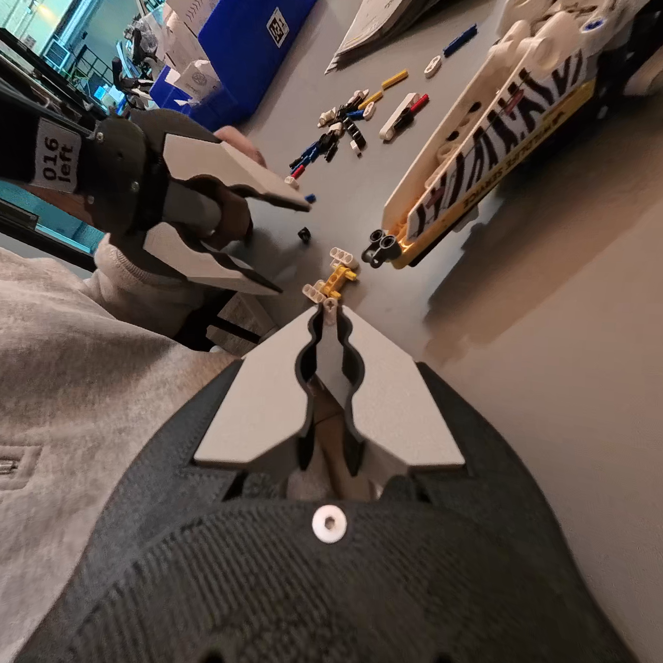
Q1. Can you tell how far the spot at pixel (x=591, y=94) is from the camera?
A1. I'd estimate 11.1 centimetres.

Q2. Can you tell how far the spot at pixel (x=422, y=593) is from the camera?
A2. I'd estimate 4.2 centimetres.

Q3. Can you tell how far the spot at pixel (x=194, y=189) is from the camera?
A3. I'd estimate 18.6 centimetres.

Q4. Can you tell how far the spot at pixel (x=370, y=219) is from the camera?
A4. I'd estimate 19.7 centimetres.

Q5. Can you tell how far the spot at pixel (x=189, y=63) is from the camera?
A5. I'd estimate 41.9 centimetres.

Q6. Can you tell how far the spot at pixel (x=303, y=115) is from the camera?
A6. I'd estimate 32.9 centimetres.

